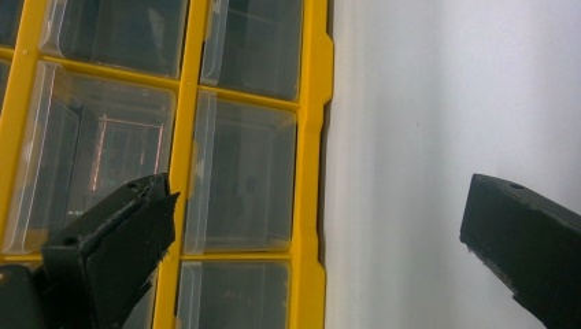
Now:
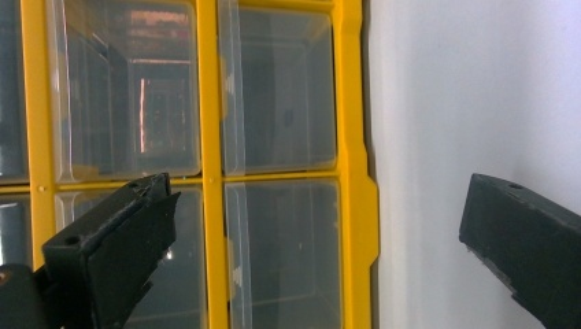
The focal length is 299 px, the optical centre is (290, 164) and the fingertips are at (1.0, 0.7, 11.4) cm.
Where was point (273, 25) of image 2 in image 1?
[243, 113]
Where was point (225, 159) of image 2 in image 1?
[185, 237]
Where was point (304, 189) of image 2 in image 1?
[258, 270]
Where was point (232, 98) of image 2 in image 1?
[200, 181]
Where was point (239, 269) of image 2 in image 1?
out of view
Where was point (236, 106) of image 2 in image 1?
[203, 188]
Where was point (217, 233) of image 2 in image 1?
[167, 312]
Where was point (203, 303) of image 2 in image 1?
out of view
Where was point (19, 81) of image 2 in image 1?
out of view
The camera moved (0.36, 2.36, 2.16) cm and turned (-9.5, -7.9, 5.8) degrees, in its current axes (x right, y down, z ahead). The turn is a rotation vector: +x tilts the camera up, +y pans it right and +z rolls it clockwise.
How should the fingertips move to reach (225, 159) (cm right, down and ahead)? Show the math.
Match in image 1: (185, 237)
Lens distortion: small
Corrected for the turn = (185, 237) rotated by (9.5, 7.9, -5.8) degrees = (237, 192)
Parallax in y = 192 - 159 = 33 px
Pixels from centre = 192 - 164 = 28 px
Depth = (focal length · move down - pixels from centre · move ahead) / parallax = (299 · 2.36 - 28 · 2.16) / 33 = (705.64 - 60.48) / 33 = 645.16 / 33 = 19.6 cm
Right of the camera = (x - centre x) · depth / focal length = (225 - 290) · 19.6 / 299 = -4.3 cm
Down from the camera = (y - centre y) · depth / focal length = (159 - 164) · 19.6 / 299 = -0.3 cm
Offset = (right, down, depth) - fingertips = (-4.3, -0.3, 19.6) - (1.0, 0.7, 11.4) = (-5.3, -1.0, 8.2) cm
Is that point where the fingertips would close? no
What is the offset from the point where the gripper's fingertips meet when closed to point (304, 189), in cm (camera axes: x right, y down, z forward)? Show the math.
Match in image 1: (258, 270)
Lens distortion: small
Corrected for the turn = (258, 270) rotated by (9.5, 7.9, -5.8) degrees = (308, 217)
Parallax in y = 217 - 189 = 28 px
Pixels from centre = 217 - 164 = 53 px
Depth = (focal length · move down - pixels from centre · move ahead) / parallax = (299 · 2.36 - 53 · 2.16) / 28 = (705.64 - 114.48) / 28 = 591.16 / 28 = 21.1 cm
Right of the camera = (x - centre x) · depth / focal length = (304 - 290) · 21.1 / 299 = 1.0 cm
Down from the camera = (y - centre y) · depth / focal length = (189 - 164) · 21.1 / 299 = 1.8 cm
Offset = (right, down, depth) - fingertips = (1.0, 1.8, 21.1) - (1.0, 0.7, 11.4) = (0.0, 1.1, 9.7) cm
Is that point where the fingertips would close? no
